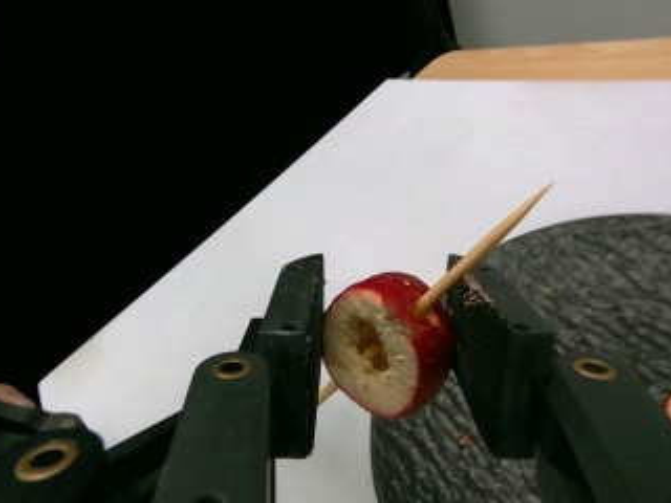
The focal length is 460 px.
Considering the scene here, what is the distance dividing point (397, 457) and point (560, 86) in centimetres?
33.0

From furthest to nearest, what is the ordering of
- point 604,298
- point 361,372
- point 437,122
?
point 437,122
point 604,298
point 361,372

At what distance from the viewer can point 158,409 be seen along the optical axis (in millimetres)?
343

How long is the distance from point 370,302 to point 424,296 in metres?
0.011

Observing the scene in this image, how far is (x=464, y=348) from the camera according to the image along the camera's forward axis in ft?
0.287

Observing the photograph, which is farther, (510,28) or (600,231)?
(510,28)

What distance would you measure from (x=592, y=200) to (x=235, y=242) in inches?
12.62

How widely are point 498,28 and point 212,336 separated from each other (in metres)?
1.209

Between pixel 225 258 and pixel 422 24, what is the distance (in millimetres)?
992

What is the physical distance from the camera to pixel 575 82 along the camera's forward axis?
370 millimetres

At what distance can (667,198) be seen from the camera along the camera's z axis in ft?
0.830

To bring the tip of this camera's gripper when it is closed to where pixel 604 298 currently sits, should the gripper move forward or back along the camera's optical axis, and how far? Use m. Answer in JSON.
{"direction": "forward", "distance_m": 0.105}

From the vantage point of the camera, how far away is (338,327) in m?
0.097

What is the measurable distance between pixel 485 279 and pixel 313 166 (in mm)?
425

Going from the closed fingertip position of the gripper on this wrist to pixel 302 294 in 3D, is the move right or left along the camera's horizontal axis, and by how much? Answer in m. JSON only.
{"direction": "left", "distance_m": 0.018}

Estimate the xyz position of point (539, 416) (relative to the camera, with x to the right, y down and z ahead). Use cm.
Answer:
(3.1, 2.5, 6.8)

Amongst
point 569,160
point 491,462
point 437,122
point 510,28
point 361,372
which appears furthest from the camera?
point 510,28

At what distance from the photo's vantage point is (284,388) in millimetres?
74

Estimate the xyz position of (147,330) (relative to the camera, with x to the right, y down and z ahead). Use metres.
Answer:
(-0.175, 0.074, 0.430)

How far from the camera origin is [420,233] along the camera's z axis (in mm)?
337

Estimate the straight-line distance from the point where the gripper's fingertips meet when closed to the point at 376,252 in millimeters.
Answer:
235

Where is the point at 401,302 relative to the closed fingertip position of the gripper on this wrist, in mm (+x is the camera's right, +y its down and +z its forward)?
(1, 4, -22)

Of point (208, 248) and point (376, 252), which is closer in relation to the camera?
point (376, 252)

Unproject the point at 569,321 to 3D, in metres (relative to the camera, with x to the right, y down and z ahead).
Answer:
(0.114, 0.034, 0.219)

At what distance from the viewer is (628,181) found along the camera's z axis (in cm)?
27.5

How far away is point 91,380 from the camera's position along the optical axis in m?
0.417

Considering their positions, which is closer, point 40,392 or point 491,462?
point 491,462
